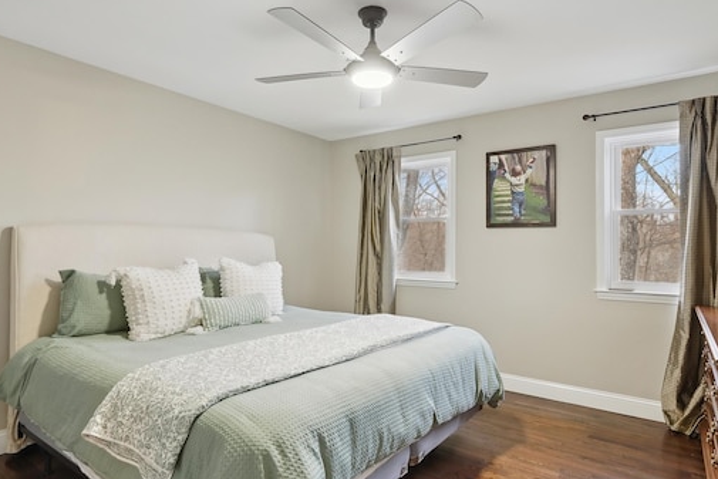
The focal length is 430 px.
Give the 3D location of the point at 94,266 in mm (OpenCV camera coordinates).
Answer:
(-1742, 181, 2886)

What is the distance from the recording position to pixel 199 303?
2845mm

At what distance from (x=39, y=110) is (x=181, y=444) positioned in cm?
247

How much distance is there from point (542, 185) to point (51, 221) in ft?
11.8

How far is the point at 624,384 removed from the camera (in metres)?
3.18

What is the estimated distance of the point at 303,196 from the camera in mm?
4685

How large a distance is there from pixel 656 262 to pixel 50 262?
4157 millimetres

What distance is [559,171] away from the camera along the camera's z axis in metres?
3.49

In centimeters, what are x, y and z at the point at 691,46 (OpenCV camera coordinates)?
(199, -116, 258)

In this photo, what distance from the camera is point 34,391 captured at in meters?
2.23

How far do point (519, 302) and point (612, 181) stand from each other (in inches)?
47.3

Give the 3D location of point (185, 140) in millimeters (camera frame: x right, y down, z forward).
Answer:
(-1422, -813, 3608)

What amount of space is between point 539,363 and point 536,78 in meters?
2.26

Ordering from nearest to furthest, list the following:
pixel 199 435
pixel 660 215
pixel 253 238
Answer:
pixel 199 435, pixel 660 215, pixel 253 238

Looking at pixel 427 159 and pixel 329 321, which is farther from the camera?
pixel 427 159

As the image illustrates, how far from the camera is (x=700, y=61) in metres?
2.78

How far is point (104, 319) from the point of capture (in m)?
2.66

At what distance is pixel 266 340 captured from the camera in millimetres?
2421

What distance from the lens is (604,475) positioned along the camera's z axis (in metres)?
2.32

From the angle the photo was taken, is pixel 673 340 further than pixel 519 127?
No

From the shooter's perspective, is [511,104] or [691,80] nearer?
[691,80]

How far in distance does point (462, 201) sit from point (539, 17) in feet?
6.20

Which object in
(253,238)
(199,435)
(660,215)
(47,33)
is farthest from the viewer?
(253,238)
